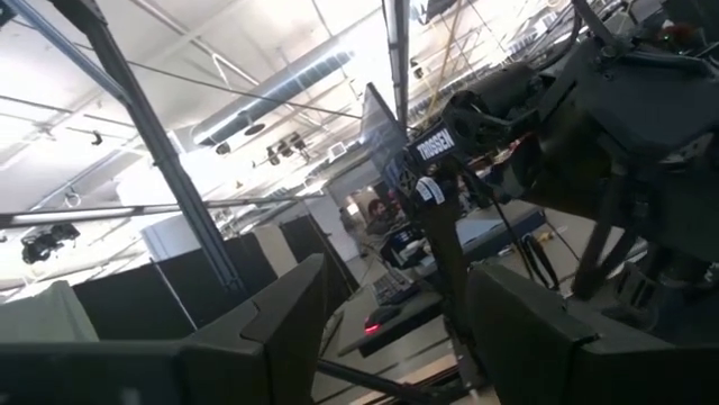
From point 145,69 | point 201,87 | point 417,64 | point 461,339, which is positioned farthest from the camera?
point 417,64

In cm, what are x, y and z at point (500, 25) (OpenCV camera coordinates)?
(178.6, -225.3, 457.3)

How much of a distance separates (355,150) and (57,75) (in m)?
3.009

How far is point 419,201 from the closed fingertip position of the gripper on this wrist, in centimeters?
41.5

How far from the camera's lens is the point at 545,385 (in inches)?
2.61

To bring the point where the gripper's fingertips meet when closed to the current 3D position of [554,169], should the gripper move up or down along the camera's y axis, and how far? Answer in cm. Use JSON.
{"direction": "up", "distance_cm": 4.3}

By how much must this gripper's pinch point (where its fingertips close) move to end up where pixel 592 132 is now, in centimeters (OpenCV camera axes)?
(12.8, -6.1, 10.6)

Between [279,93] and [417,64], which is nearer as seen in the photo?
[279,93]

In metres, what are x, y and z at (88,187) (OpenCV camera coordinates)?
(-2.643, -0.160, 3.518)

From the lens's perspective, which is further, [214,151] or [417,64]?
[417,64]

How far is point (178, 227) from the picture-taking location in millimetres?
3563

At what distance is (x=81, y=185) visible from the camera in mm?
3507

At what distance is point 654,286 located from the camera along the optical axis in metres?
0.274

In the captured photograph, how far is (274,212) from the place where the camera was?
15.428 ft

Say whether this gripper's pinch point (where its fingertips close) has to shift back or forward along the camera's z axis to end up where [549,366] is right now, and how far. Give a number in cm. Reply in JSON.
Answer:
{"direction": "back", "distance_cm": 4.4}

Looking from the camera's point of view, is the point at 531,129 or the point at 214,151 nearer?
the point at 531,129

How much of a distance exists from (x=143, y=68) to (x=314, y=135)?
2142 mm

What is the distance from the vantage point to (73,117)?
113.59 inches

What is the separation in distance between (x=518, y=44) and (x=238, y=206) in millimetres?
4105

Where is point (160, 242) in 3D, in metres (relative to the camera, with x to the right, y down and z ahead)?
(-1.928, 0.374, 3.507)

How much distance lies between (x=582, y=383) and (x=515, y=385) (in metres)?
0.023

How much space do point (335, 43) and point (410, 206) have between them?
3403mm

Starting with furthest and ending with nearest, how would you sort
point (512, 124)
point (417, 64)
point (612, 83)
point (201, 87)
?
point (417, 64), point (201, 87), point (512, 124), point (612, 83)

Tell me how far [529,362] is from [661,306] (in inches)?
11.26

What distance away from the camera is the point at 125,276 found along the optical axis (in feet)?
8.772

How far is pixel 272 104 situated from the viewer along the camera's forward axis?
12.245 feet

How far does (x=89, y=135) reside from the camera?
122.63 inches
